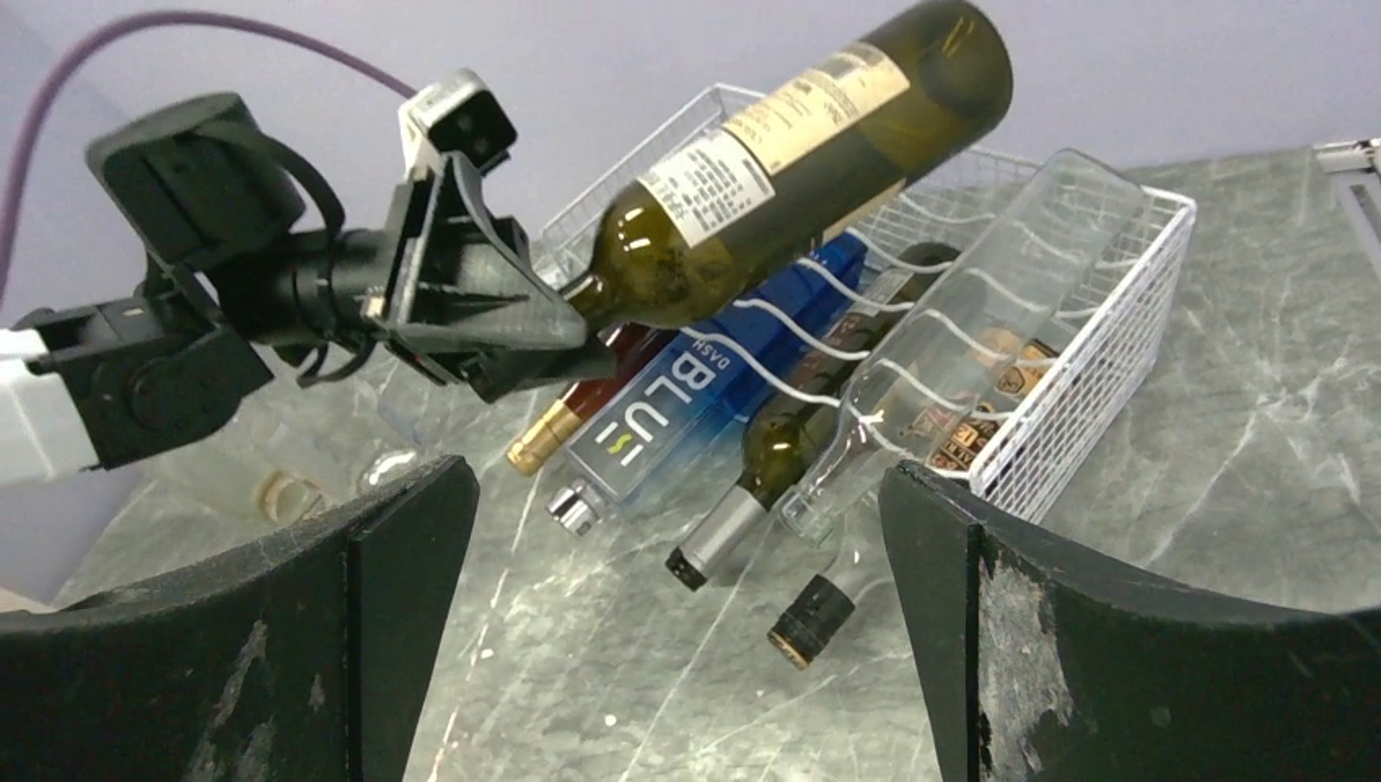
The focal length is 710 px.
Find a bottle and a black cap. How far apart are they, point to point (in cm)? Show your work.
Bottle: at (764, 188), depth ≈ 31.0 cm
Black cap: at (818, 615), depth ≈ 38.7 cm
Gap across the image ≈ 21.5 cm
Depth gap = 38.7 − 31.0 = 7.7 cm
Total distance = √(gap across the image² + depth gap²) = √(21.5² + 7.7²) = 22.8 cm
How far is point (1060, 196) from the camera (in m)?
0.382
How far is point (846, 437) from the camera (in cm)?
34.9
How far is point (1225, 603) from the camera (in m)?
0.072
